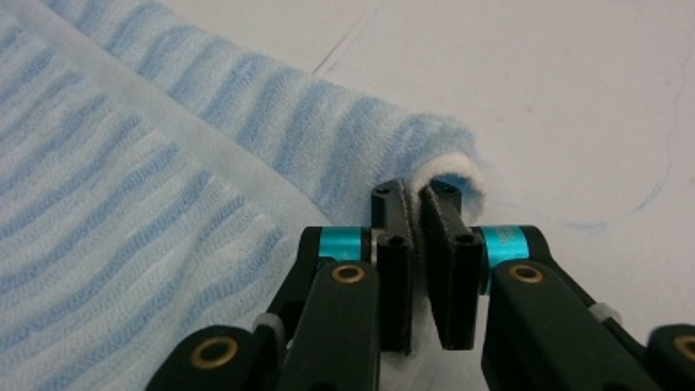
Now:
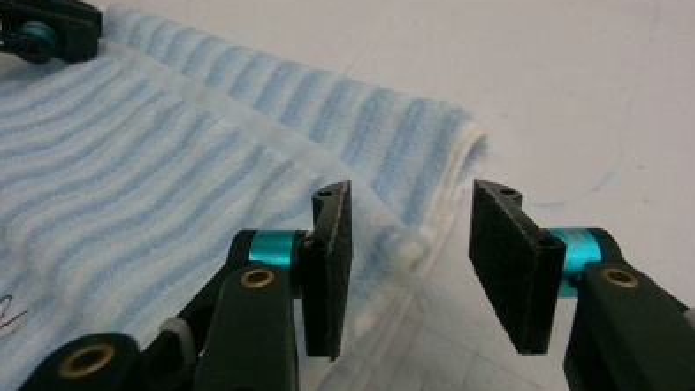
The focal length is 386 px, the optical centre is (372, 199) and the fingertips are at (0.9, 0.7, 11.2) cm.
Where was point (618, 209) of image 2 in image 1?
[667, 233]
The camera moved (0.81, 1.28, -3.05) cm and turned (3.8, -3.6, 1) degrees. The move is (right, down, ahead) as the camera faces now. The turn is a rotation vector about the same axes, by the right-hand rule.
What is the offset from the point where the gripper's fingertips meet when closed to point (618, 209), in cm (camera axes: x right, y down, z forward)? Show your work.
Match in image 1: (667, 233)
Lens distortion: small
Without the rotation = (667, 233) rotated by (-3.8, 3.6, -1) degrees = (711, 256)
Shift in x = 711 − 618 = 93 px
Pixels from centre = 711 − 372 = 339 px
Depth = (focal length × move right − pixels from centre × move ahead) / shift = (386 × 0.81 − 339 × (-3.05)) / 93 = (312.66 − (-1033.95)) / 93 = 1346.61 / 93 = 14.5 cm
Right of the camera = (x − centre x) × depth / focal length = (618 − 372) × 14.5 / 386 = 9.2 cm
Down from the camera = (y − centre y) × depth / focal length = (209 − 199) × 14.5 / 386 = 0.4 cm
From the fingertips = (right, down, depth) − fingertips = (9.2, 0.4, 14.5) − (0.9, 0.7, 11.2) = (8.3, -0.3, 3.3) cm
Is that point where the fingertips would close? no
